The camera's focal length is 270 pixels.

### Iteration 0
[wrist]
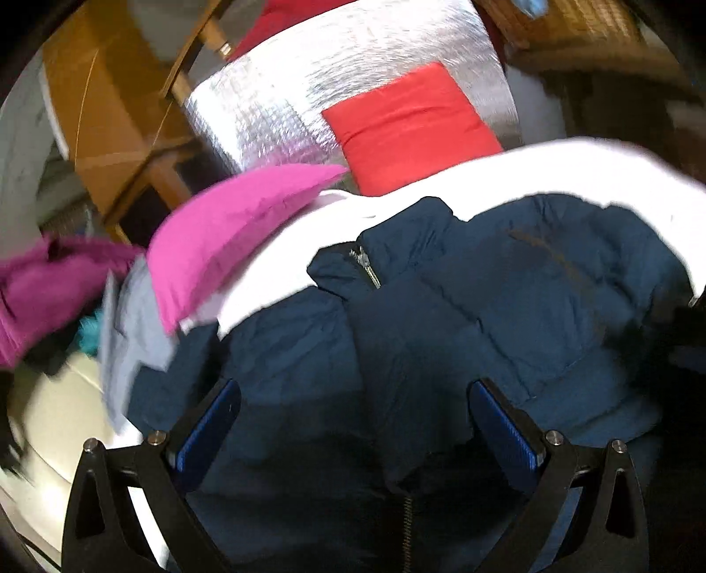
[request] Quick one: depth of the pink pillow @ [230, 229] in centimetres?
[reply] 41.3 cm
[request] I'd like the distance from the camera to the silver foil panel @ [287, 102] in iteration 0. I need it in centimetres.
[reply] 69.4 cm
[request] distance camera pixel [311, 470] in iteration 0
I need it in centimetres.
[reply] 17.7 cm

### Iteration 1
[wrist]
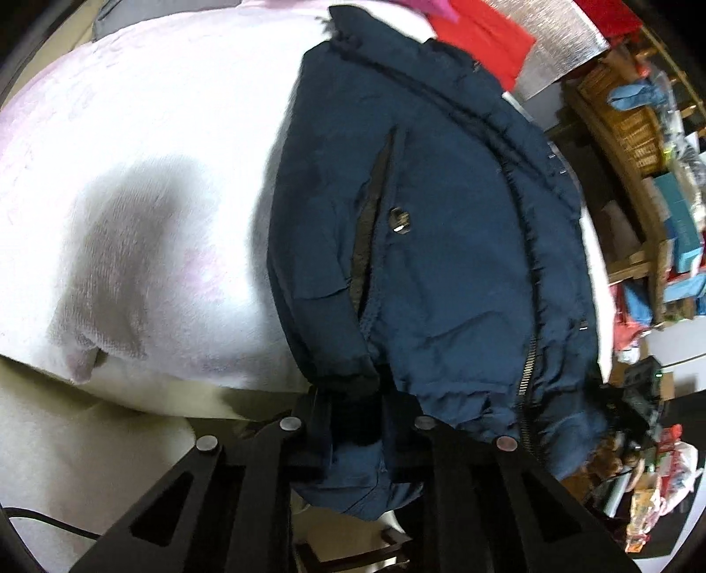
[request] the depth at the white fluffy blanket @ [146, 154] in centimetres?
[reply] 14.4 cm
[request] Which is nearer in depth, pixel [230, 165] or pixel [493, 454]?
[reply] pixel [493, 454]
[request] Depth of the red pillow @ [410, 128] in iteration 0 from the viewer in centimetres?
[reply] 59.9 cm
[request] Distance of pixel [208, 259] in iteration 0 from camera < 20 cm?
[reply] nope
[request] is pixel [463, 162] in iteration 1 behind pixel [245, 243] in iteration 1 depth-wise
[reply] yep
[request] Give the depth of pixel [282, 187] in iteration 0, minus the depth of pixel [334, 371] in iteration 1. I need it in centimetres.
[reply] 33.5 cm
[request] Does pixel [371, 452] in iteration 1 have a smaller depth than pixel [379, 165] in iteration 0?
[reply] yep
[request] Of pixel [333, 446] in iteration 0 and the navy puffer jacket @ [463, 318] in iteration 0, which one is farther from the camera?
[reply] pixel [333, 446] in iteration 0
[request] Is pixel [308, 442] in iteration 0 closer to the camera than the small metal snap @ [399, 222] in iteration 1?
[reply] nope
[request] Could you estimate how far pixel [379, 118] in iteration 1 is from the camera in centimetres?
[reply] 17.8 cm
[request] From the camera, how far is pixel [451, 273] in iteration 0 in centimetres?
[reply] 17.6 cm
